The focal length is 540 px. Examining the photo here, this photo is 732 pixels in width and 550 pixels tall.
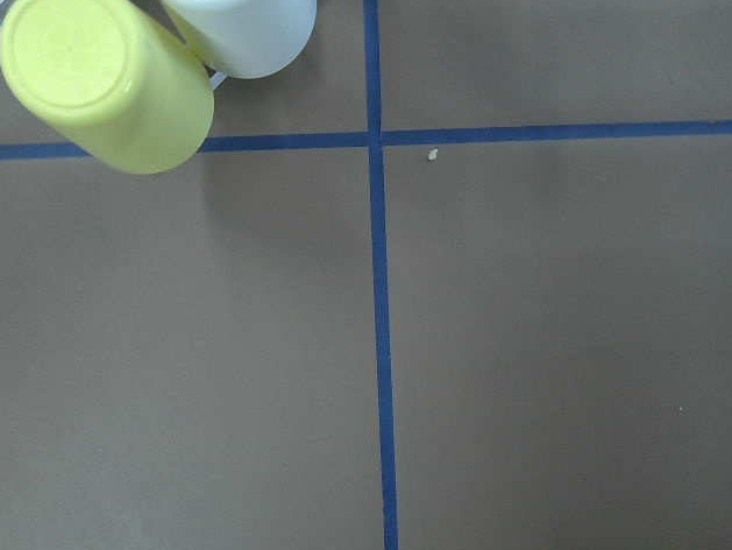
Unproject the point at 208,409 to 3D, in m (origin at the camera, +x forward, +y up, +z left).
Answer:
(0.376, -0.094, 0.109)

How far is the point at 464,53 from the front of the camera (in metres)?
0.369

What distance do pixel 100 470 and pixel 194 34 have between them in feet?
0.975

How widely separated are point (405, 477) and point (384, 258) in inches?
6.14

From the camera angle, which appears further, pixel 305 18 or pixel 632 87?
pixel 632 87

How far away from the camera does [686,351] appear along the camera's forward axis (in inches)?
15.15

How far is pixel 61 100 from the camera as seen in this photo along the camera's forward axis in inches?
8.17

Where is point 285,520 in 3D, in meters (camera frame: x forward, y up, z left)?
(0.382, -0.174, 0.057)

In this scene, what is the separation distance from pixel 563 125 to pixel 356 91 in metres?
0.144

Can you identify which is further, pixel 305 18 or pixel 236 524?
pixel 236 524

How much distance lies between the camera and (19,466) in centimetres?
37.4

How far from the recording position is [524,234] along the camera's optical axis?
1.237 ft

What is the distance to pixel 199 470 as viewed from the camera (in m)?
0.378

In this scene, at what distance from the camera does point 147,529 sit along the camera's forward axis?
1.244ft

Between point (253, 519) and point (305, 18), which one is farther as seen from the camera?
point (253, 519)

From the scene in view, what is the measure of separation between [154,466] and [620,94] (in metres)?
0.414

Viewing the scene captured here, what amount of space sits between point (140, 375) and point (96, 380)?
0.031 metres

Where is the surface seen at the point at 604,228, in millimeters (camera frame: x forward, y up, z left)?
(379, 32, -166)

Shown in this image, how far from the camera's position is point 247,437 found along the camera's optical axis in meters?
0.378

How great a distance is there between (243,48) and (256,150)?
0.361ft

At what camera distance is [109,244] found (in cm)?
36.8
